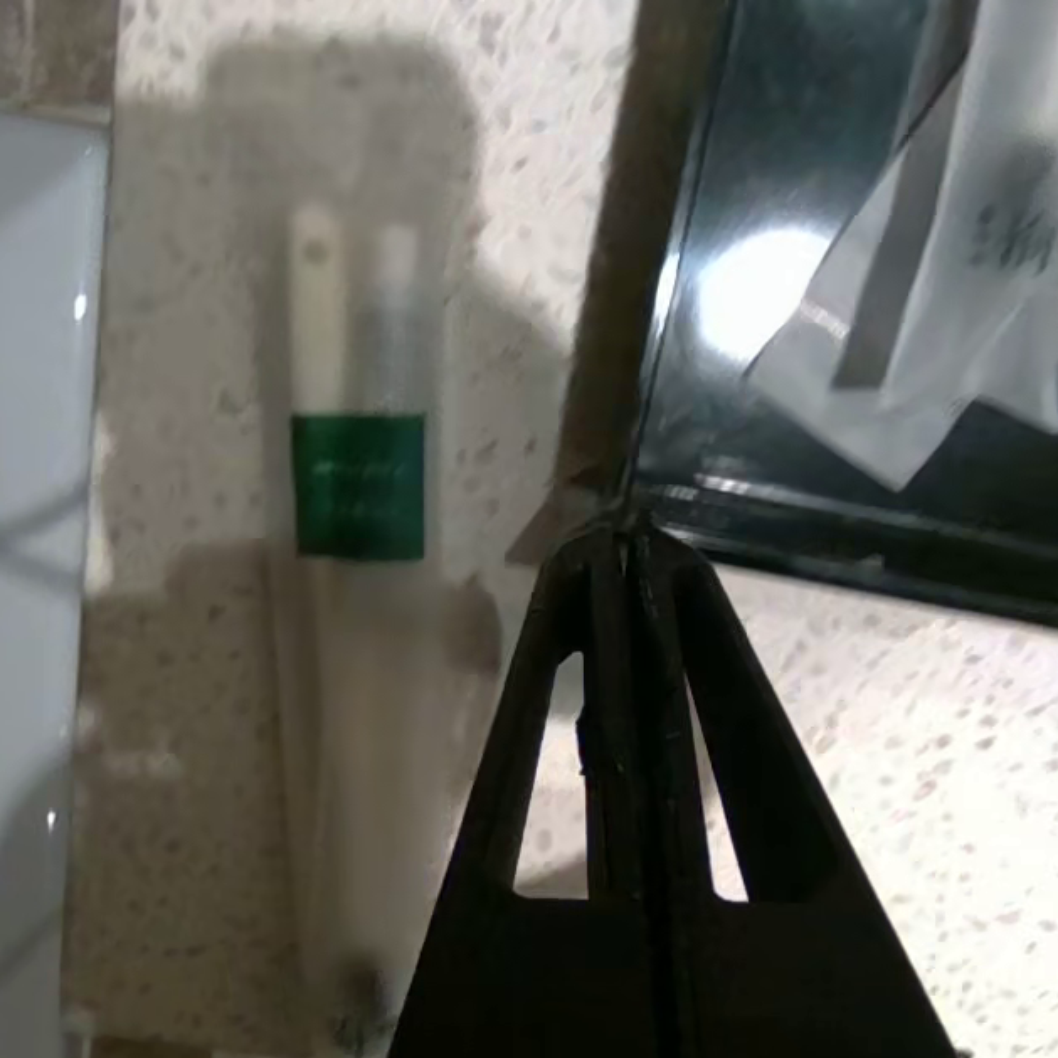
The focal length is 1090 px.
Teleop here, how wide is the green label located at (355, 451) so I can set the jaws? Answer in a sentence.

The breadth of the green label located at (355, 451) is about 2.6 cm.

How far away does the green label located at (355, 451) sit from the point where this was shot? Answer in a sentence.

The green label located at (355, 451) sits 21.2 cm from the camera.

